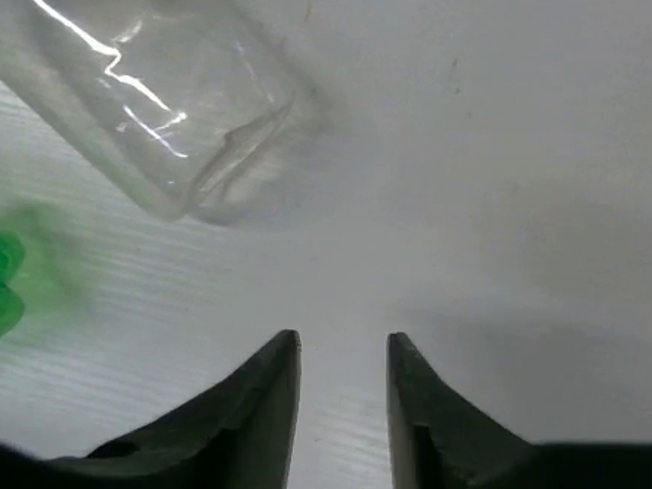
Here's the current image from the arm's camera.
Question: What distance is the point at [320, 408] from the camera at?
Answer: Roughly 25.3 cm.

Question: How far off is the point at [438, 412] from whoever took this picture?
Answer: Roughly 8.9 cm.

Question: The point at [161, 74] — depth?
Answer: Roughly 24.3 cm.

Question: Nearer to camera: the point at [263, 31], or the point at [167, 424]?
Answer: The point at [167, 424].

